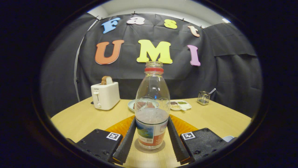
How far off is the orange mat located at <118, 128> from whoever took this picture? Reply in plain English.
Its depth is about 3.5 inches.
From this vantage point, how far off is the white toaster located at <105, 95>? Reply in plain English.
The white toaster located at <105, 95> sits about 13.4 inches away.
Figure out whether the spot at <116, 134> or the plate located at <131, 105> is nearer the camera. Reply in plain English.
The spot at <116, 134> is nearer.
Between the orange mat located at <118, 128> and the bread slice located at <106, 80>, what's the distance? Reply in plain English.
15.8 inches or so.
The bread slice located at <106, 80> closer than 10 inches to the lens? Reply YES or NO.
NO
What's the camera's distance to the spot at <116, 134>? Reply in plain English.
The camera is 2.5 inches from the spot at <116, 134>.
